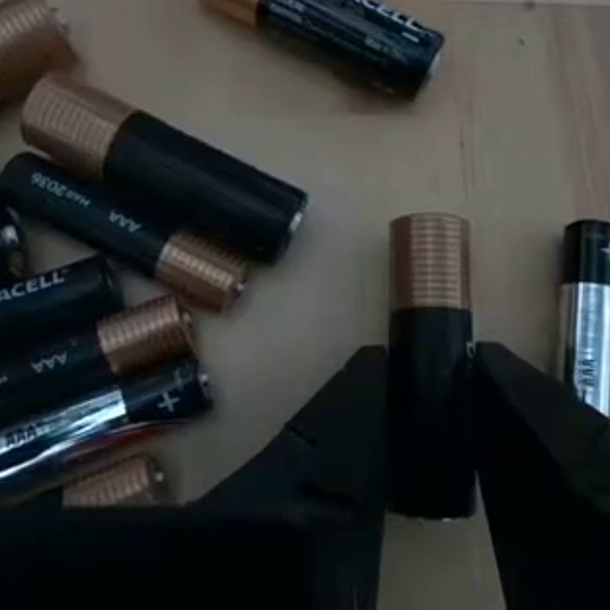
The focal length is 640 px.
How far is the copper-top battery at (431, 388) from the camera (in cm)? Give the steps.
Real size ≈ 4.7 cm
Endpoints: (431, 214), (431, 517)
Size in pixels = 517 - 214 = 303 px
Distance from the camera = focal length * real size / size in pixels = 640 * 4.7 / 303 = 9.9 cm
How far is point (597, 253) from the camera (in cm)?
11.3
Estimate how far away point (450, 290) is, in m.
0.103
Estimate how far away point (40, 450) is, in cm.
9.6
